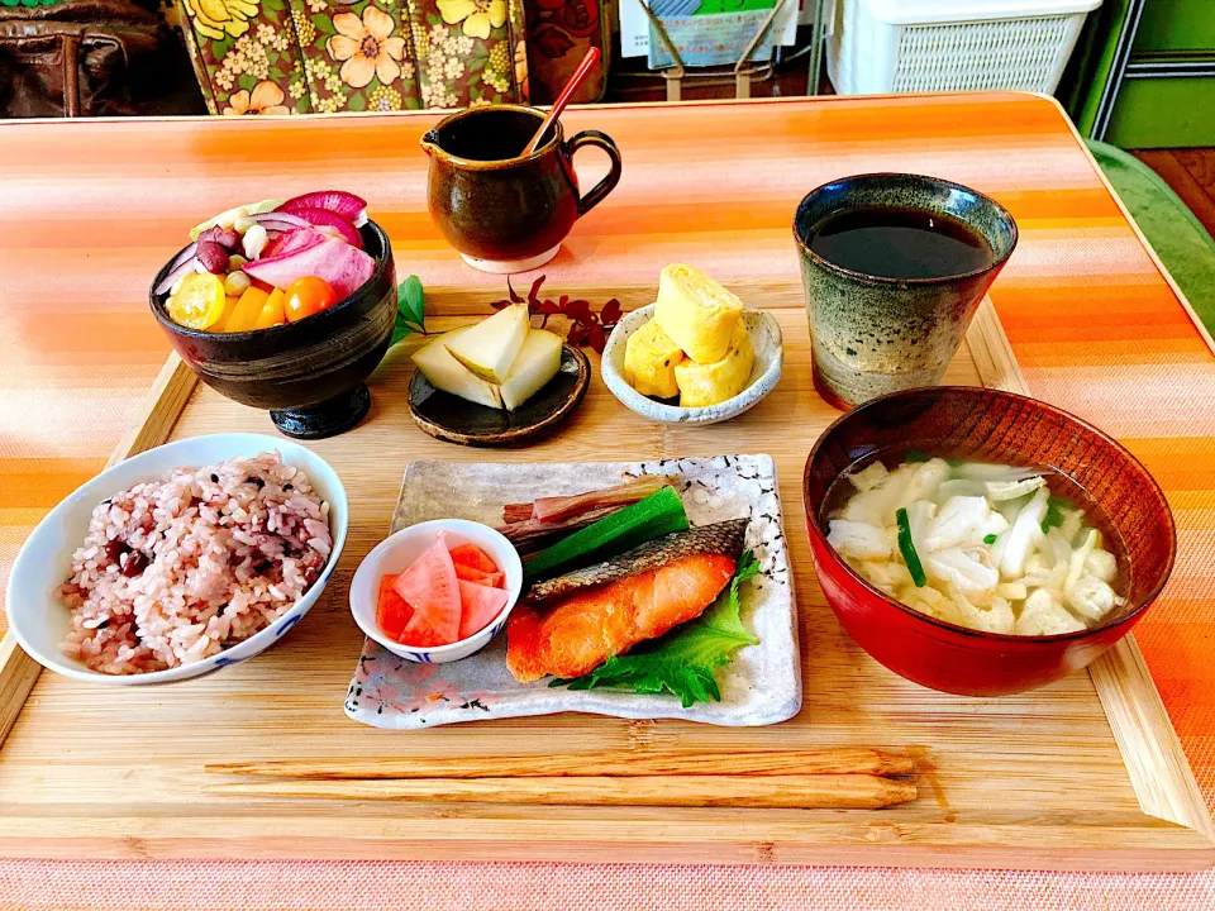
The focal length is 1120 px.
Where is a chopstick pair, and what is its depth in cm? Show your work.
Position in the image: (596, 778)
Edge pixels: (206, 768), (910, 783)
Span in pixels = √((910 − 206)² + (783 − 768)²) = 704 px
True span ≈ 22.5 cm
Distance from the camera = focal length × true span ÷ span in pixels = 1120 × 22.5 ÷ 704 = 35.8 cm
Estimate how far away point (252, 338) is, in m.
0.427
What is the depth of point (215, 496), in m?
0.399
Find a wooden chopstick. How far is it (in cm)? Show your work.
Position in the image: (608, 790)
Edge pixels: (208, 790), (911, 790)
Span in pixels = 911 − 208 = 703 px
True span ≈ 22.2 cm
Distance from the camera = focal length × true span ÷ span in pixels = 1120 × 22.2 ÷ 703 = 35.4 cm
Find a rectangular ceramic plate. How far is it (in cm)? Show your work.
Position in the image: (486, 668)
Edge pixels: (365, 645), (790, 573)
Span in pixels = √((790 − 365)² + (645 − 573)²) = 431 px
True span ≈ 15.1 cm
Distance from the camera = focal length × true span ÷ span in pixels = 1120 × 15.1 ÷ 431 = 39.2 cm
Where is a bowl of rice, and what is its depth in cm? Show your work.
Position in the image: (180, 559)
Edge pixels: (13, 630), (344, 491)
Span in pixels = √((344 − 13)² + (630 − 491)²) = 359 px
True span ≈ 12.6 cm
Distance from the camera = focal length × true span ÷ span in pixels = 1120 × 12.6 ÷ 359 = 39.3 cm
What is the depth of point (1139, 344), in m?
0.521
